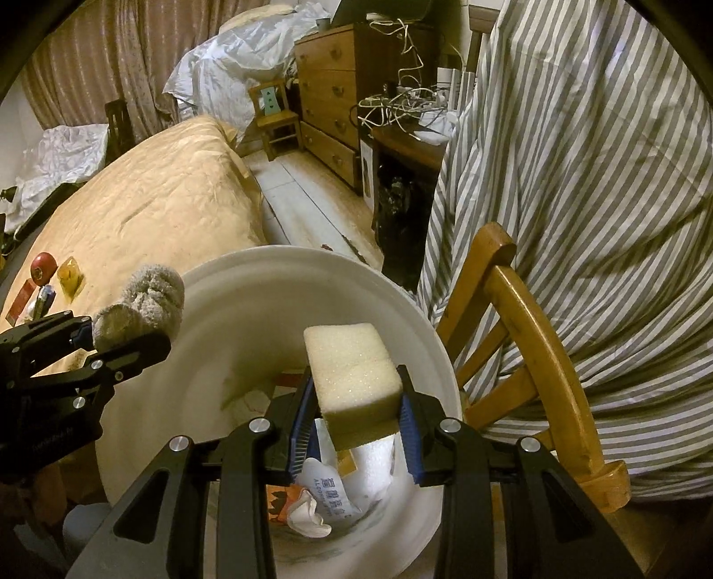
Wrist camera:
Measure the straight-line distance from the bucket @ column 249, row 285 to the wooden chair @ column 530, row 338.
23.0 cm or so.
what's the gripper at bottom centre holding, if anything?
a pale yellow sponge block
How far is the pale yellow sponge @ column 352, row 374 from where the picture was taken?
It's about 10.0 cm away.
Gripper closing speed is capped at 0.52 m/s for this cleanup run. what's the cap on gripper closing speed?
0.52 m/s
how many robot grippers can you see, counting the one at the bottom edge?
There are two grippers in view.
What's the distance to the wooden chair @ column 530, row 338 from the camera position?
I'd say 17.7 cm.
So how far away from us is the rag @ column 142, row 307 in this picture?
I'd estimate 11.1 cm.
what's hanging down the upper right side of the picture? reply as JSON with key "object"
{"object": "grey and white striped fabric"}
